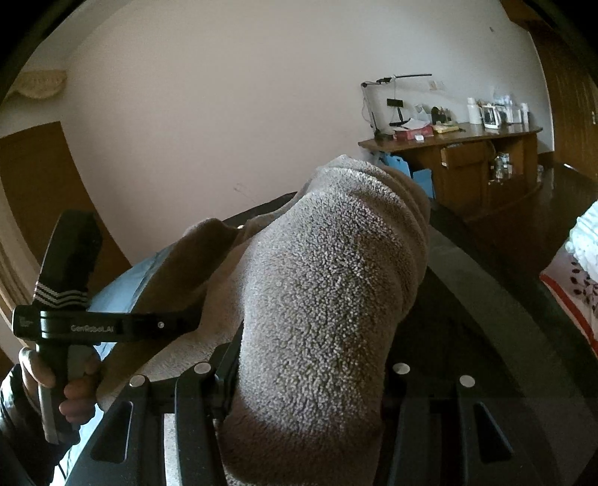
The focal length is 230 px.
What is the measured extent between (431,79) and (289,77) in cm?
127.8

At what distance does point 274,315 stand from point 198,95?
1741 millimetres

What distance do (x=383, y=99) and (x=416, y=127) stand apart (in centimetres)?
40.1

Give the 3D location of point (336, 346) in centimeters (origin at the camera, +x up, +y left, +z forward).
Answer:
(-2.7, -1.0, 6.8)

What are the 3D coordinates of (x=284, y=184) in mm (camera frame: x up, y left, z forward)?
(554, 131, 1652)

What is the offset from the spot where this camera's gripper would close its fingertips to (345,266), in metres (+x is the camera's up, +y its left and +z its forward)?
(0.034, -0.014, -0.048)

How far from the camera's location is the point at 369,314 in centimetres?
7.5

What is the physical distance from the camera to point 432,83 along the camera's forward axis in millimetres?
1374

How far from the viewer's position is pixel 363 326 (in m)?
0.072

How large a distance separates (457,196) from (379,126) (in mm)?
801

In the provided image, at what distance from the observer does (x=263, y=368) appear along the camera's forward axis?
0.069 m

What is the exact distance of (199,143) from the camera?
1.363 m

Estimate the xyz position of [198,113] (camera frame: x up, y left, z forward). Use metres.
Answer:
(1.001, 0.719, 1.252)

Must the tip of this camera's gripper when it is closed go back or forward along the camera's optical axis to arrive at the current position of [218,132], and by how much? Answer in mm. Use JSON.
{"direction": "forward", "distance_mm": 1228}

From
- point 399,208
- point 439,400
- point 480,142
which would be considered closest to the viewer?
point 439,400

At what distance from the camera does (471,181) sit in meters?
1.271

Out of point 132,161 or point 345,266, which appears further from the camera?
point 132,161

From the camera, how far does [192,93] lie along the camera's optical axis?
1.162 m

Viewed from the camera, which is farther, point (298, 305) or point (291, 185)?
point (291, 185)

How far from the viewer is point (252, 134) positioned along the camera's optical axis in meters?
1.419

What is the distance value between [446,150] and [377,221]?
1523 mm

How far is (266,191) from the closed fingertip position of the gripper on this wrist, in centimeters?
163.5

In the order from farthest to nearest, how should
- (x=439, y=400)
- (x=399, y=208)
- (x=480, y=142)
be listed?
(x=480, y=142) > (x=399, y=208) > (x=439, y=400)

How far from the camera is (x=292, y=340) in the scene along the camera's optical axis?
0.071 metres

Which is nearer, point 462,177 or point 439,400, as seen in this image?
point 439,400

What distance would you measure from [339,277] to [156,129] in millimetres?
1801

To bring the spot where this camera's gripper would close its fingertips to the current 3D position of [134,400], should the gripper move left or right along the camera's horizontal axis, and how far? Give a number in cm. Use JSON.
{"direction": "left", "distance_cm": 6.0}
